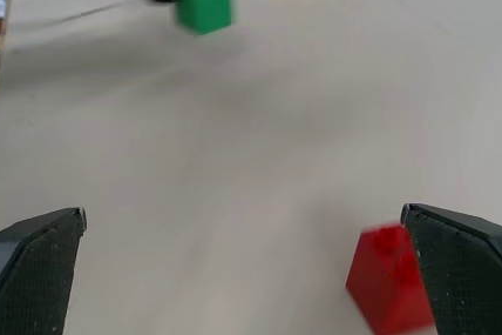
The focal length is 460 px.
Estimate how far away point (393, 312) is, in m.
0.174
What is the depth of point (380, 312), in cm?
18.3
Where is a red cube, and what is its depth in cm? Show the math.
Position in the image: (384, 285)
Endpoints: (369, 231), (399, 334)
Size in pixels = √((399 - 369)² + (334 - 231)²) = 107 px
Physical size ≈ 4.4 cm
Depth = focal length × physical size / size in pixels = 460 × 4.4 / 107 = 18.9 cm
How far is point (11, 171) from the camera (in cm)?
27.4
